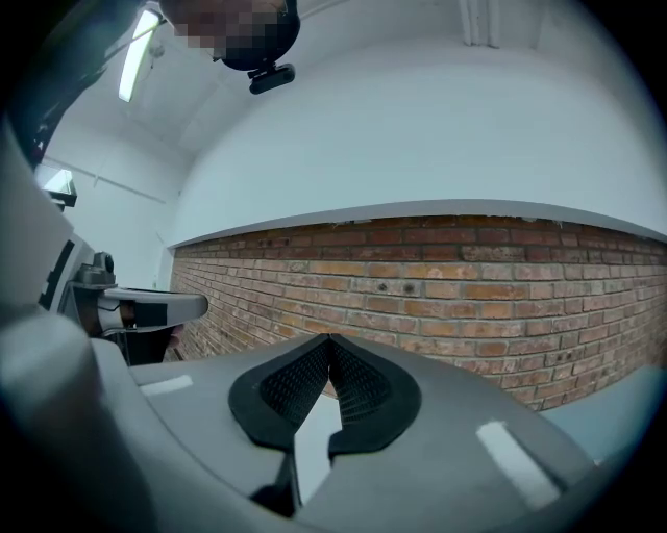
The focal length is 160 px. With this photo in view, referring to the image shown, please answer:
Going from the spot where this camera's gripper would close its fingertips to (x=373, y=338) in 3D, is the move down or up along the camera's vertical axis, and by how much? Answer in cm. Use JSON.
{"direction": "down", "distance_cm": 19.6}

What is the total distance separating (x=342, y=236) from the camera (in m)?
0.580

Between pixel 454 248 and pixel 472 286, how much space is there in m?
0.126

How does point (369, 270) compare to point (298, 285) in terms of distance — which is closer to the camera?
point (369, 270)

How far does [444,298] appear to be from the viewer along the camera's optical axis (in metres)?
0.397

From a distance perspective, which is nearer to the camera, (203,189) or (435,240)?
(435,240)

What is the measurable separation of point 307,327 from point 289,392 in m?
0.548

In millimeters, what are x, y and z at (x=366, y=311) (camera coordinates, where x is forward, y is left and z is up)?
(495, -114, -164)

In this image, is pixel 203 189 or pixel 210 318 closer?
pixel 210 318

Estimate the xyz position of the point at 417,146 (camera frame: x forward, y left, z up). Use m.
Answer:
(0.367, -0.253, 0.342)

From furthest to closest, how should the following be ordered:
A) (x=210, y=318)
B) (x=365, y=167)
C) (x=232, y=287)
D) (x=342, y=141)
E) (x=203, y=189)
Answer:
(x=203, y=189) > (x=210, y=318) > (x=232, y=287) > (x=342, y=141) > (x=365, y=167)

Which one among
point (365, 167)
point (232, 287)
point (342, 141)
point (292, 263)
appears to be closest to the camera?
point (365, 167)

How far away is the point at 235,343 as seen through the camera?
76.8 cm

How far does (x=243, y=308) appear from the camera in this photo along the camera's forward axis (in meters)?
0.773

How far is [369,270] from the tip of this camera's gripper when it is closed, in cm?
43.0

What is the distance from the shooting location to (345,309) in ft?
1.730

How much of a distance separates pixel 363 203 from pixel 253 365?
0.429 meters

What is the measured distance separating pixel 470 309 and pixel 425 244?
24.0cm

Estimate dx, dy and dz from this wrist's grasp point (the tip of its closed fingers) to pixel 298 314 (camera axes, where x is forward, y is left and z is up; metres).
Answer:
(0.502, 0.127, -0.162)

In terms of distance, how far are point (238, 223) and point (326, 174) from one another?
1.614 feet

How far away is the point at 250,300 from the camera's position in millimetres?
754

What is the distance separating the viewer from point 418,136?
1.210 feet

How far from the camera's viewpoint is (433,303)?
1.344 feet

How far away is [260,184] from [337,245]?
1.568 ft

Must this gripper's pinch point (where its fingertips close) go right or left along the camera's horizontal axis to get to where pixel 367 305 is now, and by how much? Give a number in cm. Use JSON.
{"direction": "right", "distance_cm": 12.4}

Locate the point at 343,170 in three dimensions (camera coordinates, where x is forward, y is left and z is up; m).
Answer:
(0.464, -0.038, 0.297)

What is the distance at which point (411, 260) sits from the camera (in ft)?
1.506
